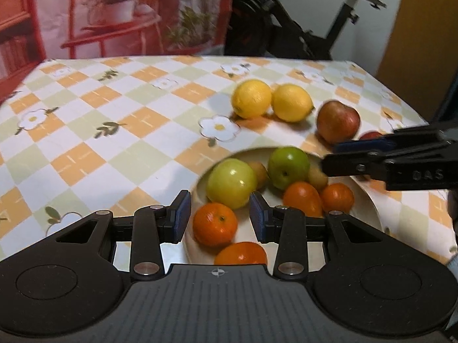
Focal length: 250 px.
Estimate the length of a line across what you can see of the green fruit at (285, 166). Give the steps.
True size: about 4.5 cm
Edge pixels: (268, 174), (308, 157)
Size in the image = sqrt((308 - 268)^2 + (174 - 157)^2) = 43 px
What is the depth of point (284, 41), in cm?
130.3
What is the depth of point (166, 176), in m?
0.266
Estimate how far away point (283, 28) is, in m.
1.256
